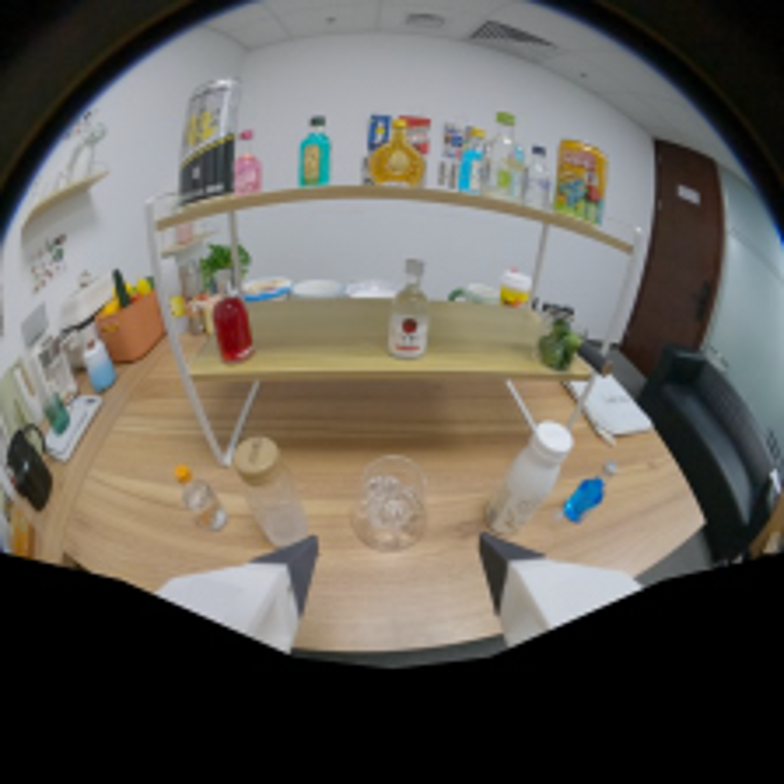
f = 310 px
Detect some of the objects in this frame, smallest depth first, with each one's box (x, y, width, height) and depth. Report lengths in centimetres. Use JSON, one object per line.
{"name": "clear liquor bottle", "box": [483, 112, 31, 88], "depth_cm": 18.5}
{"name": "glass jar with lid", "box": [234, 438, 74, 108], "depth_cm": 22.7}
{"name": "teal bottle", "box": [301, 116, 31, 70], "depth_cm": 25.4}
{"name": "white bottle", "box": [486, 420, 88, 116], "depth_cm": 25.6}
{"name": "red bottle", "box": [214, 284, 42, 80], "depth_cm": 27.2}
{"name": "golden liquor bottle", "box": [368, 119, 56, 67], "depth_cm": 27.4}
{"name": "clear liquor bottle", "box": [175, 466, 53, 66], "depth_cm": 27.5}
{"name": "clear drinking glass", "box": [354, 455, 73, 95], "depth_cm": 27.8}
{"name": "white bottle", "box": [525, 147, 25, 63], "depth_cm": 27.8}
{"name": "white bottle", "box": [388, 259, 42, 101], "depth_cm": 27.9}
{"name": "green glass jar", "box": [539, 315, 42, 56], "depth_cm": 30.1}
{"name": "small blue bottle", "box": [564, 462, 52, 60], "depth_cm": 30.9}
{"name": "two-tier wooden shelf", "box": [147, 186, 493, 280], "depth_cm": 34.5}

